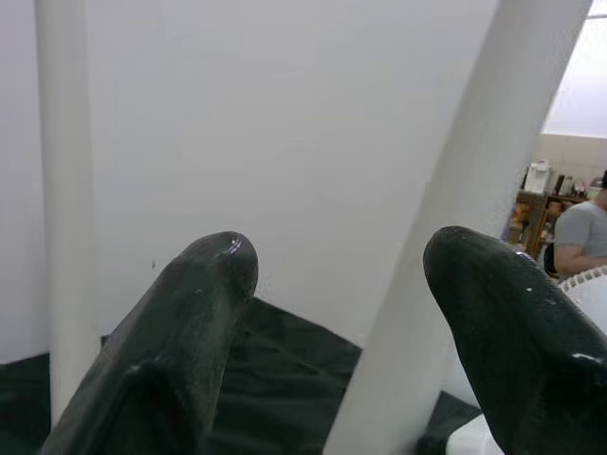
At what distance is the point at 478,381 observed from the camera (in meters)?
0.08

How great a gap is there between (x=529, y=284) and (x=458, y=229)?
30 millimetres

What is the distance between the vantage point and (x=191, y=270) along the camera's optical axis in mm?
73

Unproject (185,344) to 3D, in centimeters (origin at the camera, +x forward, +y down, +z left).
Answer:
(5.9, 1.8, 1.9)

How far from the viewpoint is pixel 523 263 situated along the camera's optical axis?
0.07 metres

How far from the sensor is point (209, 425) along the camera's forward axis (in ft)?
0.22

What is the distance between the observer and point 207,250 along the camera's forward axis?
0.08m

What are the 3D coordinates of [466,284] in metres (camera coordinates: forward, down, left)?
(0.079, 0.012, -0.032)

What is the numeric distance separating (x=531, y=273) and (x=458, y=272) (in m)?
0.02

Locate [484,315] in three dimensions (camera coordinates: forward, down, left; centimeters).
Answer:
(7.2, 1.7, -3.3)

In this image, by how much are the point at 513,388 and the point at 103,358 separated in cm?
6.6

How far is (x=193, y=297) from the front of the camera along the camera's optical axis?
66 mm

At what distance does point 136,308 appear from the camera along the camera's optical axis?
65 millimetres

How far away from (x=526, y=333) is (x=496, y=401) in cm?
1.8

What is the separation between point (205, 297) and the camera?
68 millimetres

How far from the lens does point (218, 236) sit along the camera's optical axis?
9.5 cm
